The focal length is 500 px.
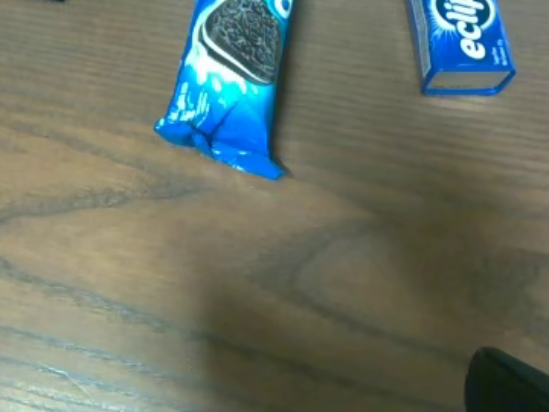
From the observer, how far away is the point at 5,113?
0.23m

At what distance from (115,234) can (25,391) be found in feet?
0.24

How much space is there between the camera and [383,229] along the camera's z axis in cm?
22.4

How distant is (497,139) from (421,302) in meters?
0.09

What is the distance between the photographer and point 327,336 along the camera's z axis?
0.20m

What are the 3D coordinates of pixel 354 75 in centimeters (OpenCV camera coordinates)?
(4.0, -6.6, 25.5)

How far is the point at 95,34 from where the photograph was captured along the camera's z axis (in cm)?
25.1

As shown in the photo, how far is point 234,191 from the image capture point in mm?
224

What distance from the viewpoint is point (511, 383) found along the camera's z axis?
84 millimetres

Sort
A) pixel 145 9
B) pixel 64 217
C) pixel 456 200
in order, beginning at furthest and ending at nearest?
pixel 145 9 > pixel 456 200 > pixel 64 217

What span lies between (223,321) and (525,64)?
0.20 m

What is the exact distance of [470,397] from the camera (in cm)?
9.8

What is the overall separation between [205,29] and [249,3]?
2.3 cm

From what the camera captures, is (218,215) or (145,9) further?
(145,9)

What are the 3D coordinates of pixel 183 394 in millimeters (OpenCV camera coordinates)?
(-35, 73, 189)

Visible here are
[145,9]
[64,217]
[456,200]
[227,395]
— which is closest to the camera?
[227,395]

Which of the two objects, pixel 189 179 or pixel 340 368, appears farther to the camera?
pixel 189 179

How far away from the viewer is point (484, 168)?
24.0cm

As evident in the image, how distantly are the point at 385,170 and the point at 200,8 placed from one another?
11.1cm

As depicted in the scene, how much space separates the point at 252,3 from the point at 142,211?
0.336 ft

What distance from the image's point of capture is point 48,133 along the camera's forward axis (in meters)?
0.23

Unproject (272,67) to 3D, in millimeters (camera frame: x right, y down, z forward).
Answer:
(-1, -58, 209)

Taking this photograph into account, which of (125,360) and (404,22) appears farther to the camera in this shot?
(404,22)
